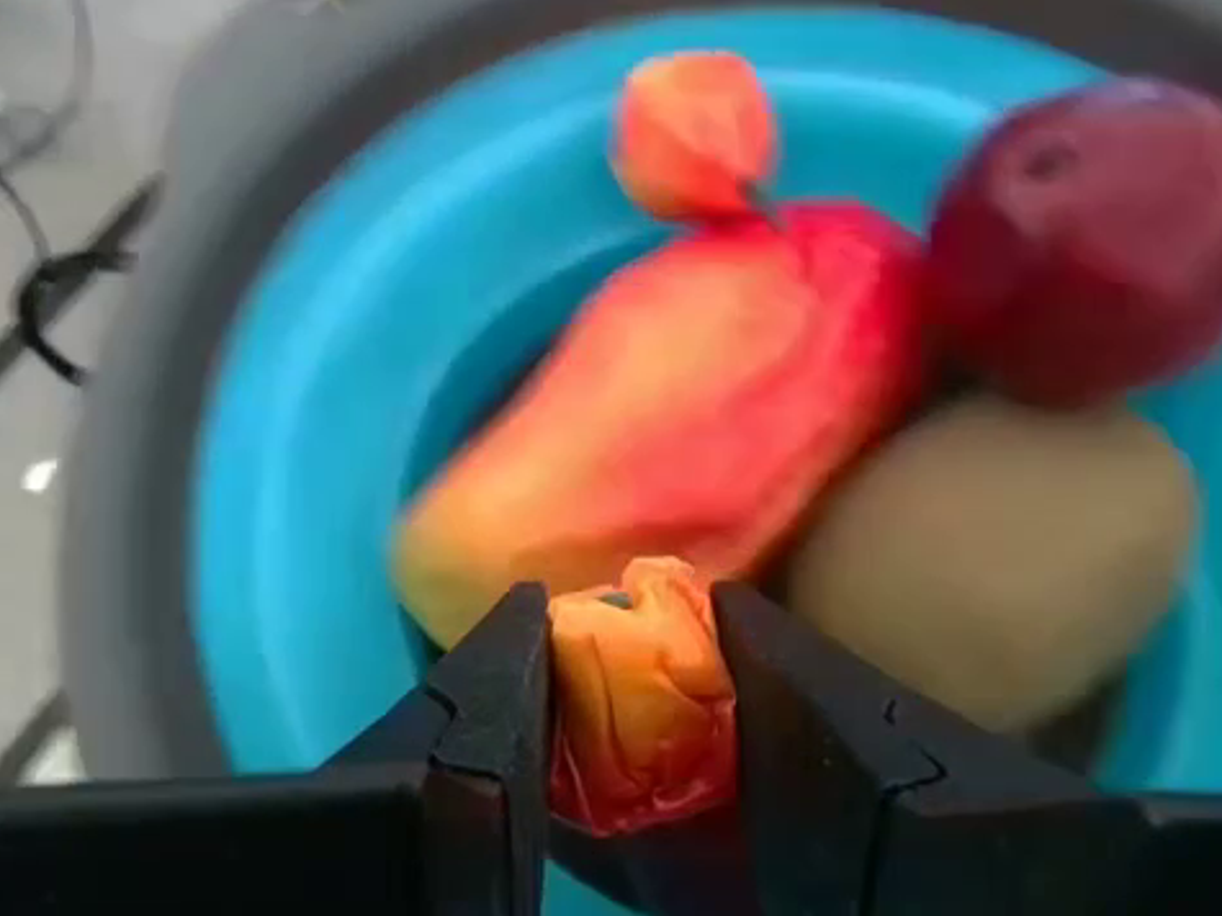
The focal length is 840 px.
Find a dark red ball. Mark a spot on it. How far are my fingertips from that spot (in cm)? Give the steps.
Where the fingertips would meet: at (633, 612), depth ≈ 11.0 cm
Dark red ball: at (1104, 232), depth ≈ 10.8 cm
Forward = object depth - fingertip depth = 10.8 - 11.0 = -0.2 cm
Right of the fingertips ≈ 6.2 cm
Down from the fingertips ≈ -5.0 cm
Distance = √(forward² + right² + down²) = √((-0.2)² + 6.2² + (-5.0)²) = 8.0 cm
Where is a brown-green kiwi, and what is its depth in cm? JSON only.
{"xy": [1002, 546], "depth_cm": 12.4}
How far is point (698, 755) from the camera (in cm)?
8.8
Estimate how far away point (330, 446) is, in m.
0.142
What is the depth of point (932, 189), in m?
0.159
